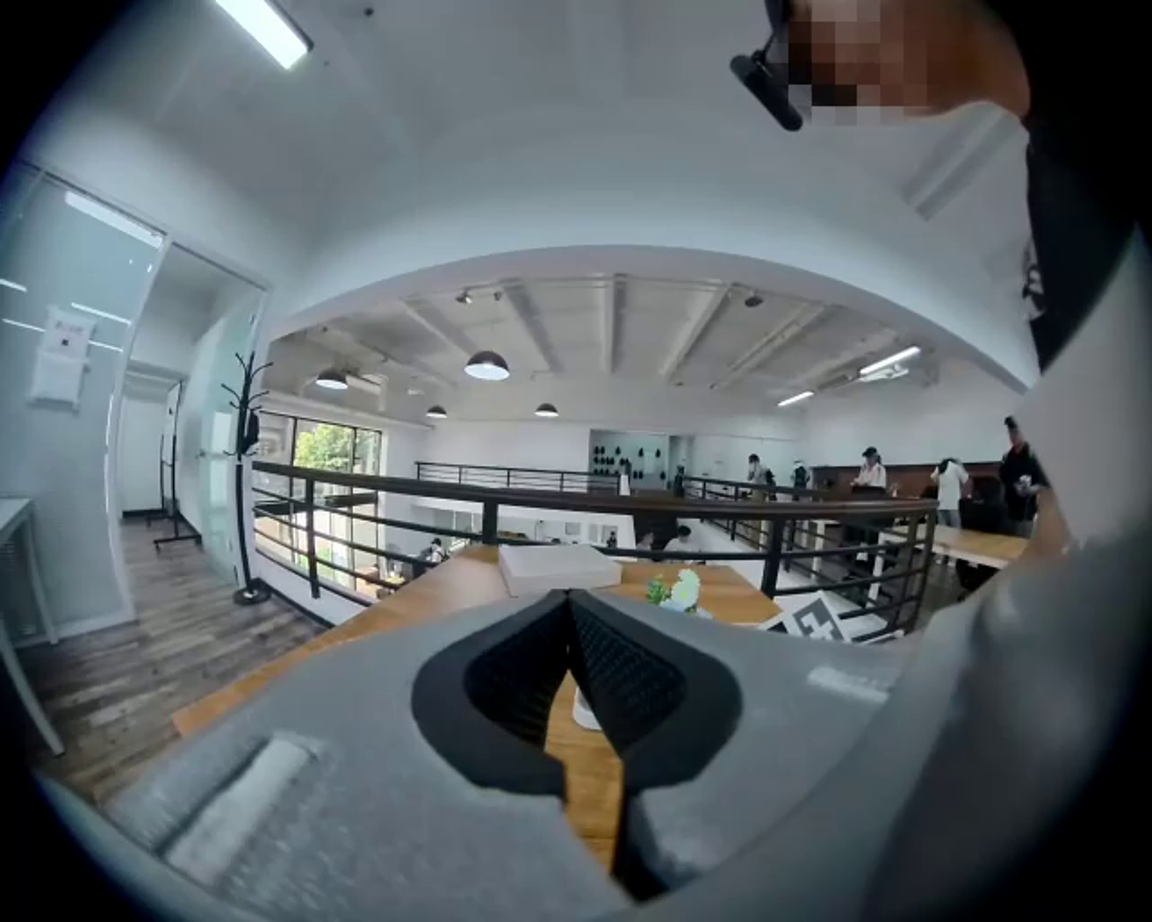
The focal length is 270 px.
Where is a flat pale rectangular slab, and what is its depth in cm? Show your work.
Pixel: (558, 562)
Opposite edges: (501, 570), (620, 570)
Span in pixels = 620 - 501 = 119 px
True span ~ 33.7 cm
Depth = focal length * true span / span in pixels = 270 * 33.7 / 119 = 76.5 cm
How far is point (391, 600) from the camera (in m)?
0.539
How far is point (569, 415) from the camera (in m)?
7.230
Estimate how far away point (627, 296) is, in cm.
394.9
